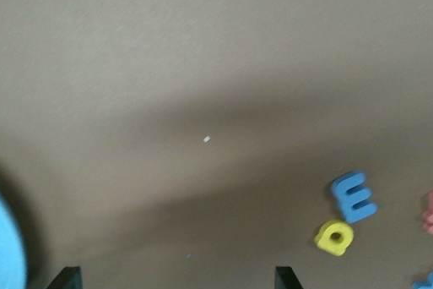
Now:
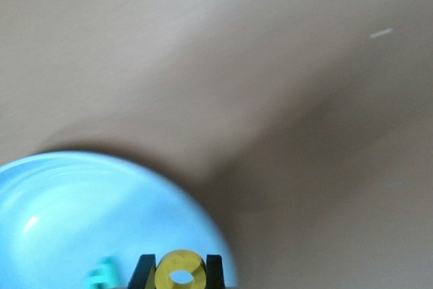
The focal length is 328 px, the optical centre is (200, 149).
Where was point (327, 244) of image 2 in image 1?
out of view
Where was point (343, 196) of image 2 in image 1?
[148, 253]
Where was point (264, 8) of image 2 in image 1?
[128, 89]
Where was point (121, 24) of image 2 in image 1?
[11, 54]
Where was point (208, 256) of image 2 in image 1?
on the gripper
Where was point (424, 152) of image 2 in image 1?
[217, 240]
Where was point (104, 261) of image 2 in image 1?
out of view
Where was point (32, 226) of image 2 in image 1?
out of view
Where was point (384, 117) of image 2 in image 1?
[194, 204]
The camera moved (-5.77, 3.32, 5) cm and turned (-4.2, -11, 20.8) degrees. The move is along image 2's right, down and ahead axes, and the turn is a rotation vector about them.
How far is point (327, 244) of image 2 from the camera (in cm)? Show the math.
In image 1: out of view, so can't triangulate
Estimated depth: about 22.6 cm
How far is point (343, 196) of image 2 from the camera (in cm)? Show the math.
In image 1: (148, 253)
Lens distortion: small
Without the rotation = (148, 253) rotated by (4.2, 11, -20.8) degrees = (246, 228)
Disparity in x = 246 - 343 = -97 px
Pixels from centre = 246 - 200 = 46 px
Depth = (focal length * move right - pixels from centre * move ahead) / disparity = (328 * (-5.77) - 46 * 5) / (-97) = (-1892.56 - 230) / (-97) = -2122.56 / (-97) = 21.9 cm
